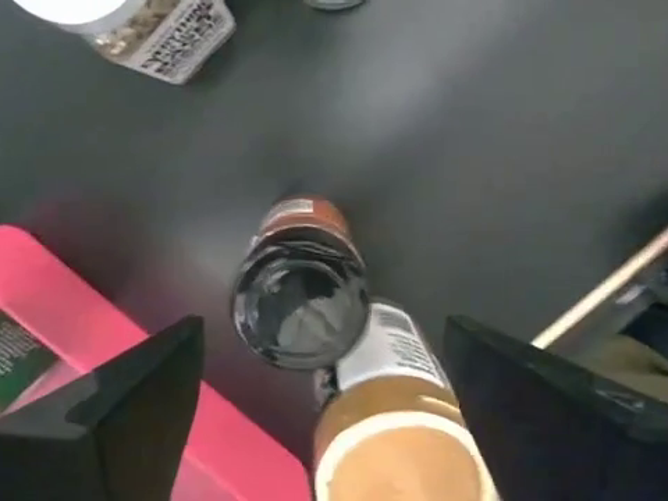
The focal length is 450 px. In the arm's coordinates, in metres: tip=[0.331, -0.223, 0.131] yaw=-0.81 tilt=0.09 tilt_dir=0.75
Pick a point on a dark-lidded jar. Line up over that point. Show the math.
Dark-lidded jar: at (301, 301)
Where the gripper would land: (318, 293)
Offset right in the image ~ -0.006 m
Offset up in the image ~ -0.003 m
Image right, in the arm's axes = (cos(yaw), sin(yaw)) = (cos(-0.81), sin(-0.81)) = (0.689, -0.724)
Image up, in the arm's axes = (-sin(yaw), cos(yaw)) = (0.724, 0.689)
Move = offset right * image right + offset up * image up = -0.006 * (0.689, -0.724) + (-0.003) * (0.724, 0.689) = (-0.006, 0.002) m
New position = tip + move = (0.331, -0.223) + (-0.006, 0.002) = (0.325, -0.221) m
Length of the move = sqrt((-0.006)**2 + 0.002**2) = 0.006 m
Lined up already (within 0.02 m)? 0.006 < 0.02, so yes
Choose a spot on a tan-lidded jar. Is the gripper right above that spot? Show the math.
Tan-lidded jar: at (400, 446)
Where the gripper would land: (318, 293)
Offset right in the image ~ 0.026 m
Offset up in the image ~ -0.048 m
Image right, in the arm's axes = (cos(yaw), sin(yaw)) = (cos(-0.81), sin(-0.81)) = (0.689, -0.724)
Image up, in the arm's axes = (-sin(yaw), cos(yaw)) = (0.724, 0.689)
Move = offset right * image right + offset up * image up = 0.026 * (0.689, -0.724) + (-0.048) * (0.724, 0.689) = (-0.017, -0.052) m
New position = tip + move = (0.331, -0.223) + (-0.017, -0.052) = (0.314, -0.275) m
Length of the move = sqrt((-0.017)**2 + (-0.052)**2) = 0.055 m
Lined up (within 0.02 m)? 0.055 >= 0.02, so no
